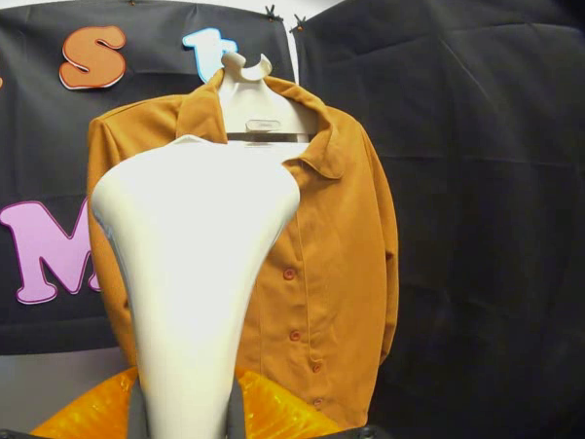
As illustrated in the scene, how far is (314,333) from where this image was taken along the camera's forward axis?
0.403 m

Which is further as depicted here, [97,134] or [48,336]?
[48,336]

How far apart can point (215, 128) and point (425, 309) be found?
0.797 meters

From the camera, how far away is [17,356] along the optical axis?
316mm

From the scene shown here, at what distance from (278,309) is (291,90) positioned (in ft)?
1.086

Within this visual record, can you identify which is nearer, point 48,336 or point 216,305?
point 216,305

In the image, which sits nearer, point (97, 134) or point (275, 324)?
point (97, 134)

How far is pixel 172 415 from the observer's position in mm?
93

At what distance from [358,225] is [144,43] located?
902 mm

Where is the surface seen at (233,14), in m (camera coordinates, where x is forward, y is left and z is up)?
(1.008, 0.148, 0.935)

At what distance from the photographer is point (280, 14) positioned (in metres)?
1.159

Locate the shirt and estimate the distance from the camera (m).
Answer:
[339,256], 0.428 m

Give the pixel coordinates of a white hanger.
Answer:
(255, 95)

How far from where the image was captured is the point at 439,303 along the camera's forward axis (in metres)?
0.800

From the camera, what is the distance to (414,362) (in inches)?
32.77

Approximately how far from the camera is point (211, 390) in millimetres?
102

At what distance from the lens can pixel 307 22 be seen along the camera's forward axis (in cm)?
114.0

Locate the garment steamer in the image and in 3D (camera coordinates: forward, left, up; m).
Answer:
(192, 275), at (0.110, 0.036, -0.024)

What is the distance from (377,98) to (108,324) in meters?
1.157

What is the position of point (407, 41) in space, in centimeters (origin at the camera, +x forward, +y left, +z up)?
(82.3, -42.9, 63.0)
